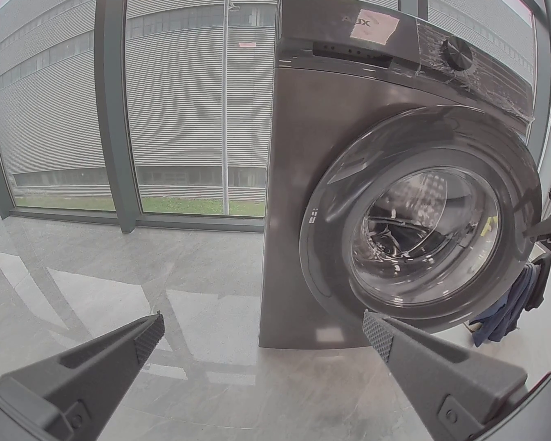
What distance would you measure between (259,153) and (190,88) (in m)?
0.470

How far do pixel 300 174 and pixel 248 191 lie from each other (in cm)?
83.2

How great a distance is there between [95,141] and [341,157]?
1.320 metres

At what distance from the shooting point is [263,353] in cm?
59.4

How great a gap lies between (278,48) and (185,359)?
2.524 ft

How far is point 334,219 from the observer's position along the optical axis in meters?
0.339

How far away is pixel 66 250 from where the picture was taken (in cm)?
84.2

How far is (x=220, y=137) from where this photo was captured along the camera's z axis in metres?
0.995

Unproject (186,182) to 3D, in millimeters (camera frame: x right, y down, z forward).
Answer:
(-491, -206, 1102)

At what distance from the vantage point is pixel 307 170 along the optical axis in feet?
1.084

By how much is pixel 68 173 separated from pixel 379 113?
1.649 metres

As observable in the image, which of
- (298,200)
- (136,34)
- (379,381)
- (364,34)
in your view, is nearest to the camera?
(364,34)

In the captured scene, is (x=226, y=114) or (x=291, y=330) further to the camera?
(x=226, y=114)

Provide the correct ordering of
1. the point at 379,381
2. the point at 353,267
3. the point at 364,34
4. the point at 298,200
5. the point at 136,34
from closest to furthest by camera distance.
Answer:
the point at 364,34 → the point at 298,200 → the point at 353,267 → the point at 379,381 → the point at 136,34

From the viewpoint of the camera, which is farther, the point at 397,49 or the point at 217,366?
the point at 217,366

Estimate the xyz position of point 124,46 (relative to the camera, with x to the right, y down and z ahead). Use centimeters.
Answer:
(-74.6, -87.6, 71.2)

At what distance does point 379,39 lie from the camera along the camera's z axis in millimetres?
221

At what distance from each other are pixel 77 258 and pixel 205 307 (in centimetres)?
76.0

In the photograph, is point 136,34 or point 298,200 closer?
point 298,200

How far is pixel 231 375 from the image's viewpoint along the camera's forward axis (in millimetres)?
521

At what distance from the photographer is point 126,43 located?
70.6 cm

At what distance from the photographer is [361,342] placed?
0.595 metres

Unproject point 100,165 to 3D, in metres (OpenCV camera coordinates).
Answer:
(-1.014, -0.315, 0.980)
